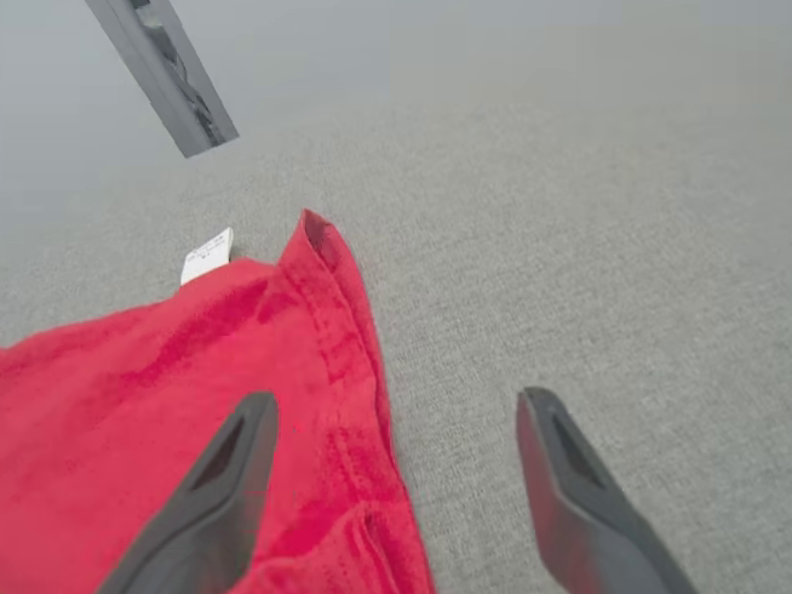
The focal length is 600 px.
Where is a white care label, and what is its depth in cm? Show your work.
Position in the image: (210, 256)
Endpoints: (182, 275), (231, 242)
Apparent span = √((231 - 182)² + (275 - 242)²) = 59 px
Physical span ≈ 2.8 cm
Distance from the camera = focal length · physical span / apparent span = 600 · 2.8 / 59 = 28.5 cm
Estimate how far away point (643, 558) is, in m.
0.068
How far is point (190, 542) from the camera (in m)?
0.073
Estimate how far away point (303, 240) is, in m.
0.245
